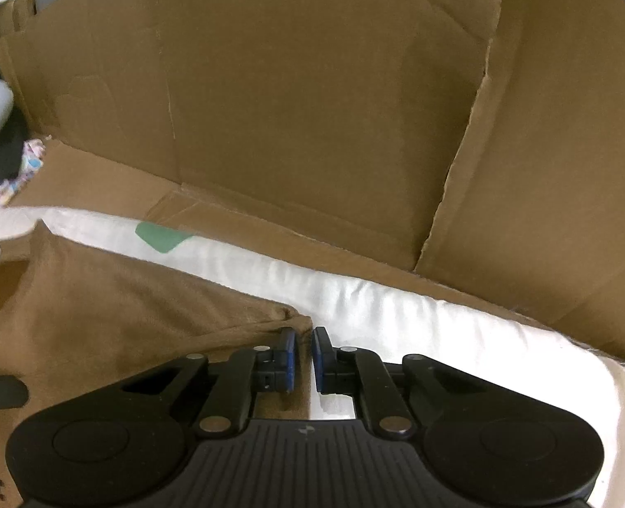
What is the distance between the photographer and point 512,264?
0.154m

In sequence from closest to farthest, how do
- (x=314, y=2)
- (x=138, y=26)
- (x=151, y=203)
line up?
(x=314, y=2) < (x=138, y=26) < (x=151, y=203)

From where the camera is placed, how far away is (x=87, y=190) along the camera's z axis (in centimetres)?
26.7

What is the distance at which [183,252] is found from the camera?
0.616ft

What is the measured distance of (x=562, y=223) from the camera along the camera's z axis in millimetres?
116

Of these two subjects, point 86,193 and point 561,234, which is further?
point 86,193

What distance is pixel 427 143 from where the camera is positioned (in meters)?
0.138

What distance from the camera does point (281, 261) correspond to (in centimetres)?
19.3

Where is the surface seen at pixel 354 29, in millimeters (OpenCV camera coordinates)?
(20, -107, 115)

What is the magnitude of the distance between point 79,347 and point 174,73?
19.4 centimetres

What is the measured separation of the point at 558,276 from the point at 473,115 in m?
0.111

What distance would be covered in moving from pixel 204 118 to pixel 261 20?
9.1cm

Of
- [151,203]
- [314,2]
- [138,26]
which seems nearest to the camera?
[314,2]

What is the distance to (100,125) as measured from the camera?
0.875 ft

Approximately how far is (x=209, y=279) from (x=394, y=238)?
119 mm

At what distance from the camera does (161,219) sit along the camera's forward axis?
0.752 ft

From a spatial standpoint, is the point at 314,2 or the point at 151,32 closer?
the point at 314,2

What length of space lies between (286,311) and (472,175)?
11.2 cm

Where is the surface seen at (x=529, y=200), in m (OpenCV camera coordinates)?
(0.105, -0.027, 0.119)

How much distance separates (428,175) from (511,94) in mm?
67

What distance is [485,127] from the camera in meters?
0.107

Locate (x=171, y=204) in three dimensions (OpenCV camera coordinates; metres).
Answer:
(-0.124, -0.044, 0.247)

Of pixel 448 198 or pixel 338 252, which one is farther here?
pixel 338 252
